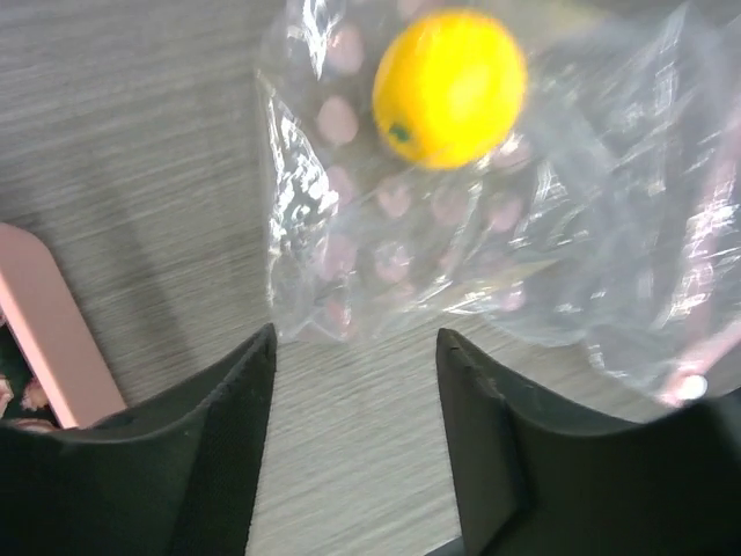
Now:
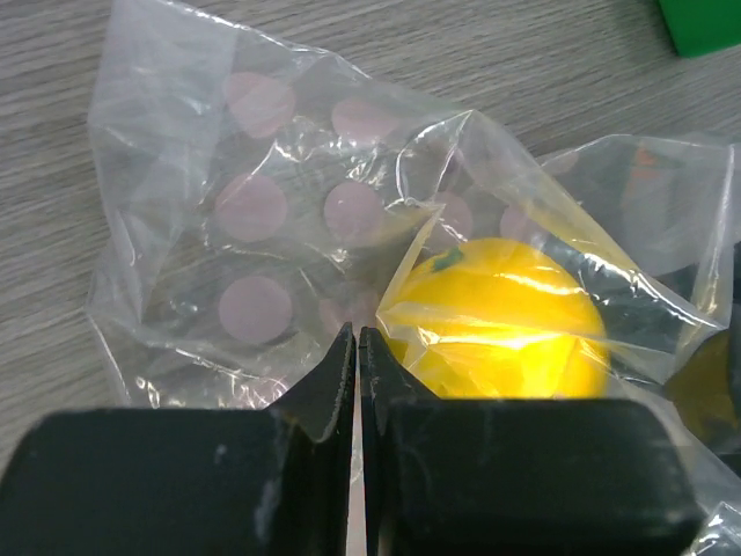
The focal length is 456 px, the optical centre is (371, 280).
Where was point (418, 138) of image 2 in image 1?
out of view
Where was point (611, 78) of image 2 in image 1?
out of view
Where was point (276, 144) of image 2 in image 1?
out of view
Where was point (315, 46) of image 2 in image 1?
out of view
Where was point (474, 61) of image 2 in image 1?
out of view
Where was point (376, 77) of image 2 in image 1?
out of view
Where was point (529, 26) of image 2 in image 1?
out of view
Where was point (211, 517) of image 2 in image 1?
on the gripper
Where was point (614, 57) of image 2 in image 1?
out of view
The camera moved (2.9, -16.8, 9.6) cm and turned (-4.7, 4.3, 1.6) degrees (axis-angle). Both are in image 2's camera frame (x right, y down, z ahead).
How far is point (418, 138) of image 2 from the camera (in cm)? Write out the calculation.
In image 1: out of view, so can't triangulate
Depth by eye: about 19.0 cm
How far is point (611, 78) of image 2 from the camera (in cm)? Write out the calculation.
In image 1: out of view, so can't triangulate
Depth by eye: about 22.1 cm
